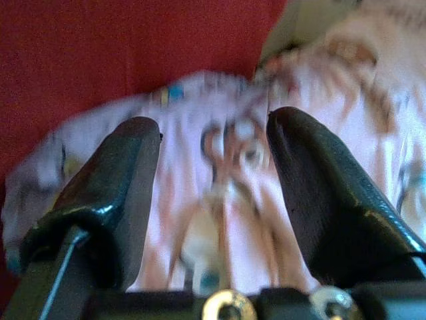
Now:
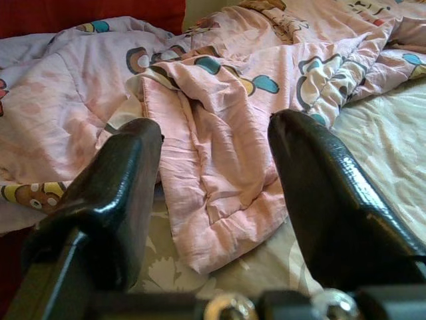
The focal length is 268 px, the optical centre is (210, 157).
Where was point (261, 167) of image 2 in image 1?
out of view
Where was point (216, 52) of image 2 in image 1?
hidden
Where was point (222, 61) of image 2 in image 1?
hidden
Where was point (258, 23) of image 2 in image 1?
[344, 84]
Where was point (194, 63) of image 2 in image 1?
hidden
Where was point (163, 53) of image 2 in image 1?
[237, 123]
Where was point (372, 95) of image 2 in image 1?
out of view
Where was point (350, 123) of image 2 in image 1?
out of view
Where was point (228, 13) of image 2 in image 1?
[308, 64]
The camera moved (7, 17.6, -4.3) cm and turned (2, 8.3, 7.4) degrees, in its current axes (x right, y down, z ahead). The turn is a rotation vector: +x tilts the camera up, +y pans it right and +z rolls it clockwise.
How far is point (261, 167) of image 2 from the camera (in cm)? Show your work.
Match in image 1: out of view, so can't triangulate
Depth ≈ 31.9 cm
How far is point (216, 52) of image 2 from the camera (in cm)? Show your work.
Match in image 1: hidden, so can't triangulate
Depth ≈ 55.7 cm
